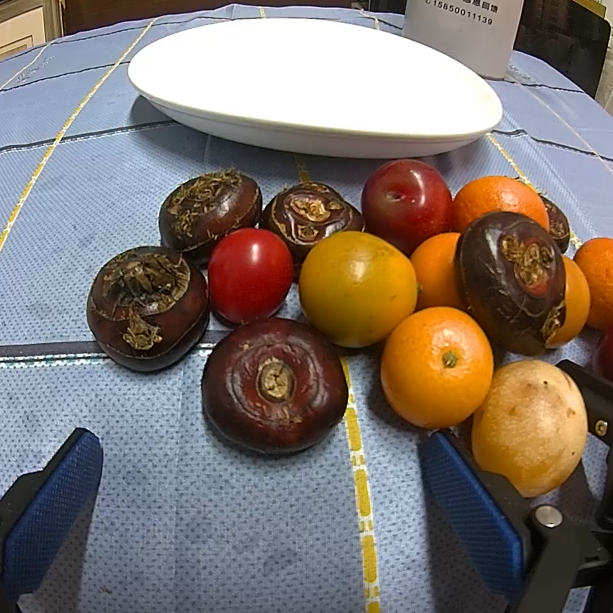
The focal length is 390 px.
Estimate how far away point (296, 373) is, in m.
0.104
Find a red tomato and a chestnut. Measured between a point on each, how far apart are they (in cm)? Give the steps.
Red tomato: at (252, 261), depth ≈ 12.1 cm
Chestnut: at (273, 381), depth ≈ 10.4 cm
Difference in the image plane ≈ 3.6 cm
Depth difference = 12.1 − 10.4 = 1.7 cm
Total distance = √(difference in the image plane² + depth difference²) = √(3.6² + 1.7²) = 4.0 cm
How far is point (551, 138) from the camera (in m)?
0.250
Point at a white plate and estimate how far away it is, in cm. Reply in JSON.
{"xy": [308, 86], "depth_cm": 24.7}
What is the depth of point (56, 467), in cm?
8.3
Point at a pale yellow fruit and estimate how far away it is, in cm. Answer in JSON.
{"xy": [530, 427], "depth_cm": 8.6}
